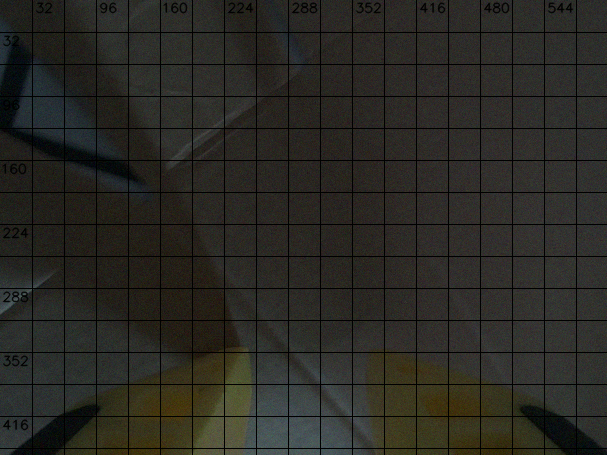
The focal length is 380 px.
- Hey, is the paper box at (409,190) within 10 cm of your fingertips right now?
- yes
